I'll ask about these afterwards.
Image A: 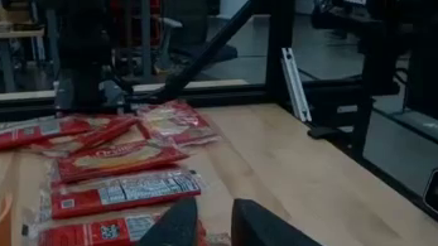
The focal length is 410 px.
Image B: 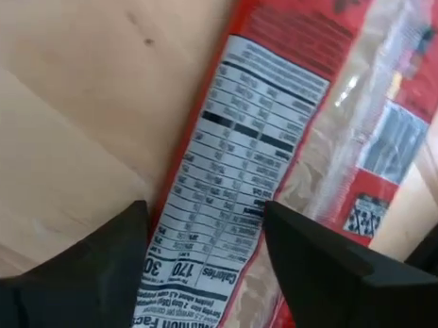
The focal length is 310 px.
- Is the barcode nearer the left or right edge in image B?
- right
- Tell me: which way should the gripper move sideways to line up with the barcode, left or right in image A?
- left
